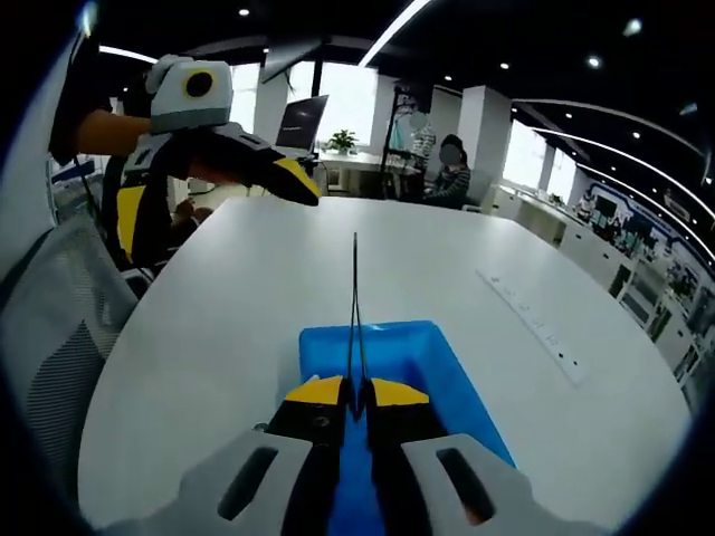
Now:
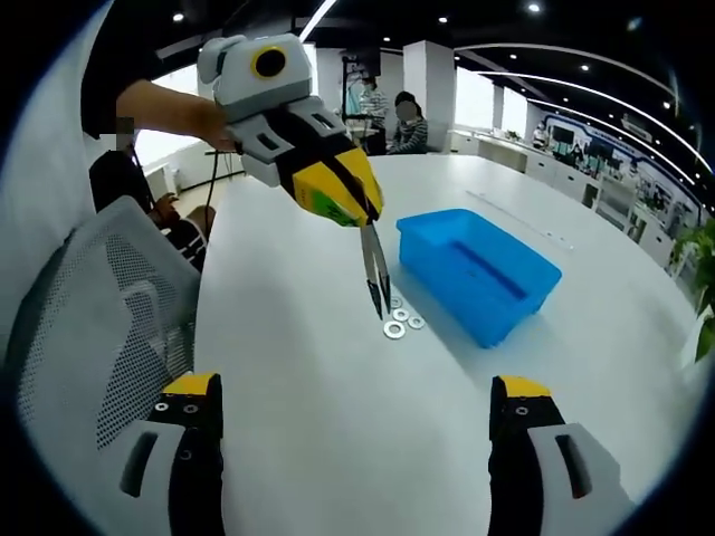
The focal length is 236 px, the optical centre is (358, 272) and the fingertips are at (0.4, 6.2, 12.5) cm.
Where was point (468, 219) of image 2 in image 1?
[428, 337]
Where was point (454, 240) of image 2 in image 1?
[406, 359]
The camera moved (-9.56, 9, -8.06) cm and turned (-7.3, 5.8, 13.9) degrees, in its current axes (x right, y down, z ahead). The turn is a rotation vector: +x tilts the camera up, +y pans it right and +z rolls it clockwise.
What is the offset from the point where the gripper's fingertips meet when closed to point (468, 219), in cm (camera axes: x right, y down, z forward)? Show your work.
Match in image 1: (428, 337)
Lens distortion: too large to triangulate
Depth by eye ≈ 29.3 cm
Right of the camera ≈ 15.1 cm
Down from the camera ≈ -7.3 cm
From the fingertips = (right, down, depth) − fingertips = (15.1, -7.3, 29.3) − (0.4, 6.2, 12.5) = (14.7, -13.5, 16.8) cm
Between the fingers? no
